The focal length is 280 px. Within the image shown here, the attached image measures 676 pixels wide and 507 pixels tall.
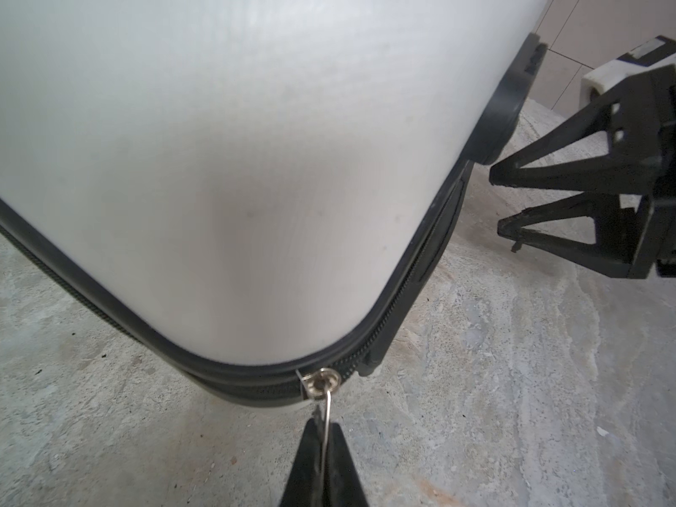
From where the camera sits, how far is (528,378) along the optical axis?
0.219 m

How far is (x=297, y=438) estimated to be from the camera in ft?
0.564

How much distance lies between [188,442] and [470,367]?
20.0 centimetres

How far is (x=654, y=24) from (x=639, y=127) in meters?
0.484

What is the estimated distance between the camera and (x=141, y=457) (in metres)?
0.155

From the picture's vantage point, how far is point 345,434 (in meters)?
0.178

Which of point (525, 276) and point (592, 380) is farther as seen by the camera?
point (525, 276)

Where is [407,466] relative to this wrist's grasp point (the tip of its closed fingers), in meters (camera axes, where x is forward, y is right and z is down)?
(0.082, 0.050, 0.068)

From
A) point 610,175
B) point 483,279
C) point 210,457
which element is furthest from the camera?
point 483,279

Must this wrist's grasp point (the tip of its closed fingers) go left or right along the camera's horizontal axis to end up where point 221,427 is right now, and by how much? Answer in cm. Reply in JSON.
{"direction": "left", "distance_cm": 6.6}

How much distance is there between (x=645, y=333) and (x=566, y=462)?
0.478ft

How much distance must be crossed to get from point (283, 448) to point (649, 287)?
14.12 inches

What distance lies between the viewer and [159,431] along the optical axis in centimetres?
16.4

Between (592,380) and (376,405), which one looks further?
(592,380)

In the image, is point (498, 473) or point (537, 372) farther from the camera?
point (537, 372)

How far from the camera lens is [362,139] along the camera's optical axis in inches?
1.93

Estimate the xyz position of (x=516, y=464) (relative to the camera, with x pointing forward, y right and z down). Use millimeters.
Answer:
(183, 112, 125)

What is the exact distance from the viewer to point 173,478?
151 mm

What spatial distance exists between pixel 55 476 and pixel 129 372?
59 millimetres

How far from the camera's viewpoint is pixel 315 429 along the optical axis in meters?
0.078

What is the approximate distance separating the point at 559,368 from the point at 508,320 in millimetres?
45

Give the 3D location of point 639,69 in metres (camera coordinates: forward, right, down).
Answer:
(0.211, 0.199, -0.114)

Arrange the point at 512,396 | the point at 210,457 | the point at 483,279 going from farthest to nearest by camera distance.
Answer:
the point at 483,279 > the point at 512,396 > the point at 210,457

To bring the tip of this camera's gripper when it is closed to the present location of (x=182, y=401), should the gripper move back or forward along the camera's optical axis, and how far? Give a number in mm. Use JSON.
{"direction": "forward", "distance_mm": 84}

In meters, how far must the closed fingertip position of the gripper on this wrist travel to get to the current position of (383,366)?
0.125

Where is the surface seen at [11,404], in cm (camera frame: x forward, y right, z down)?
(16.0, -20.8, 8.9)

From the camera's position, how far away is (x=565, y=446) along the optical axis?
19.4 centimetres
